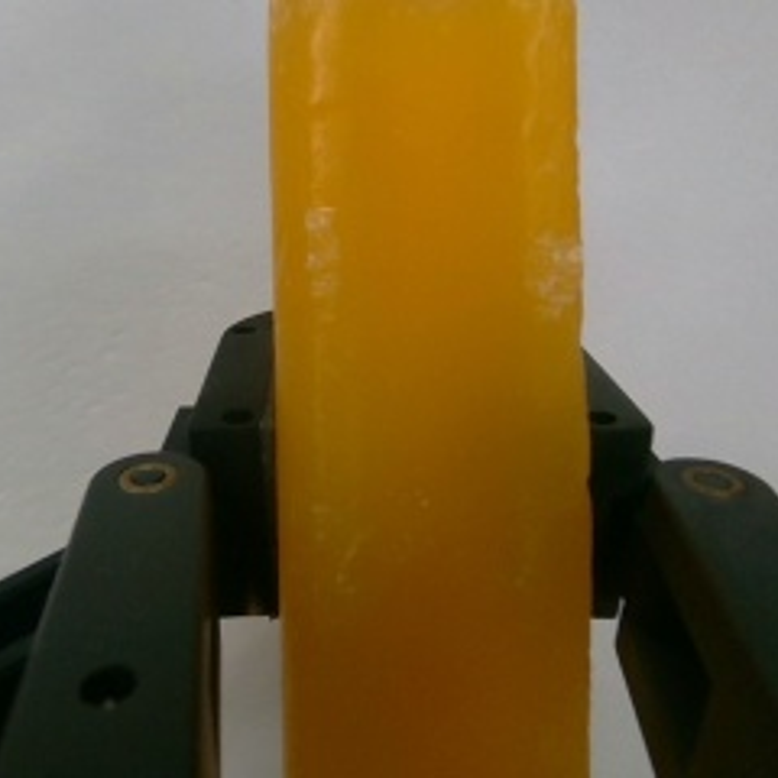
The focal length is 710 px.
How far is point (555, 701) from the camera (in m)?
0.076
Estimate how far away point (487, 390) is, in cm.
7.4
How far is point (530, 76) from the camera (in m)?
0.075
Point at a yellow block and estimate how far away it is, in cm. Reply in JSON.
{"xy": [432, 406], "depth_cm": 7.4}
